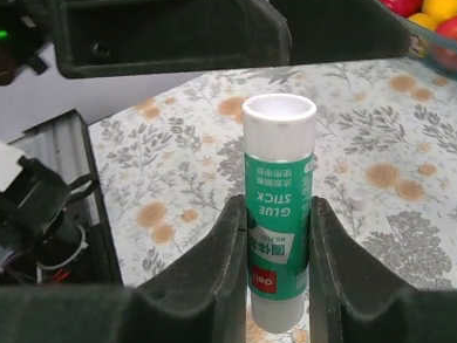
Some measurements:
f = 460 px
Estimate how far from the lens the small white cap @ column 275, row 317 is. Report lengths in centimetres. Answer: roughly 14.0cm
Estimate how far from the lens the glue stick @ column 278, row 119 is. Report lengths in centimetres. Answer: roughly 11.4cm
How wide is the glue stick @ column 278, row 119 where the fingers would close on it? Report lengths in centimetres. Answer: roughly 1.7cm
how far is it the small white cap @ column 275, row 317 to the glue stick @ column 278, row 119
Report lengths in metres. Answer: roughly 0.065m
